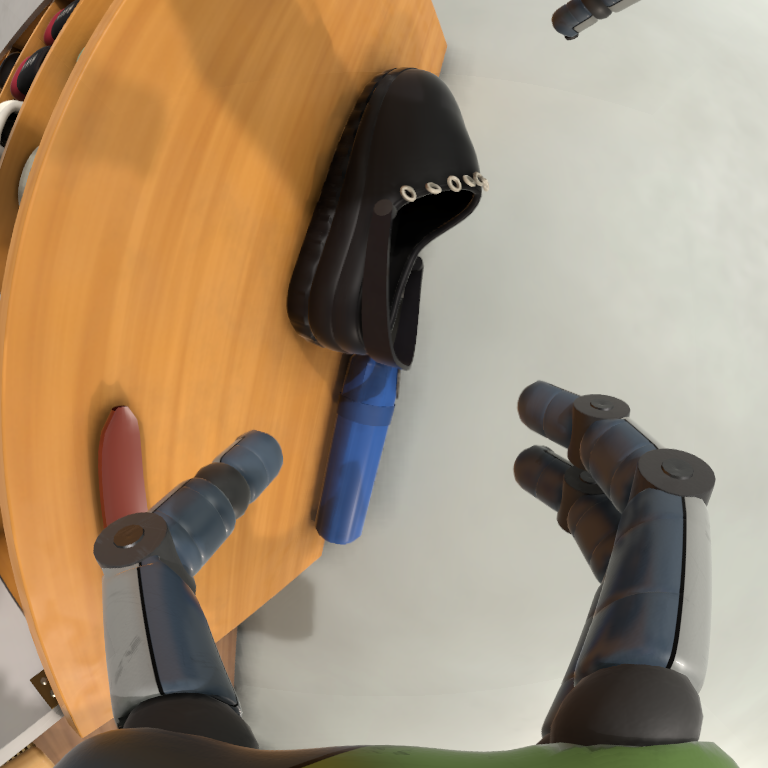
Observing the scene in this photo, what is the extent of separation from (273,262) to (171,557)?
188 millimetres

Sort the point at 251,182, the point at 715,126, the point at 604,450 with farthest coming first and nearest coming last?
the point at 715,126 → the point at 251,182 → the point at 604,450

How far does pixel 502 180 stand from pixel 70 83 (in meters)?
0.39

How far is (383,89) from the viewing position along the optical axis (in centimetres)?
23.5

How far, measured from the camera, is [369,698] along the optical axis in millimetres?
455

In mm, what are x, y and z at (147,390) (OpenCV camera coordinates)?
(-110, 3, 162)

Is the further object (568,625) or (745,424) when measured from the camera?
(568,625)

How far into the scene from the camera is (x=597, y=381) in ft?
1.16

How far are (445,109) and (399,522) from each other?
401 mm

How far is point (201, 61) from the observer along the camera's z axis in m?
0.12

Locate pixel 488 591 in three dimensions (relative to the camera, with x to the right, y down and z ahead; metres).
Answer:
(0.118, 0.234, 0.396)

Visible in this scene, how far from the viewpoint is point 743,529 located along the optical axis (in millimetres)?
294

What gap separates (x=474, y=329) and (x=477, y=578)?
0.895ft

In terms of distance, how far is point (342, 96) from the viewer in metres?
0.23

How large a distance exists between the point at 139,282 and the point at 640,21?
639mm

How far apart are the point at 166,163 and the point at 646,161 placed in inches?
17.49

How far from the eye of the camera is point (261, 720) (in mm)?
535

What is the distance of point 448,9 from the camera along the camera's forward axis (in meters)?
0.37

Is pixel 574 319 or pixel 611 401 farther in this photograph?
pixel 574 319

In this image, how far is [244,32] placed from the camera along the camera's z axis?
0.13 meters

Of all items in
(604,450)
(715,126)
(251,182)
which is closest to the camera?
(604,450)

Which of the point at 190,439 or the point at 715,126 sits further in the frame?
the point at 715,126

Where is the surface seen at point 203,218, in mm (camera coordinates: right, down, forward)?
(-85, -78, 164)
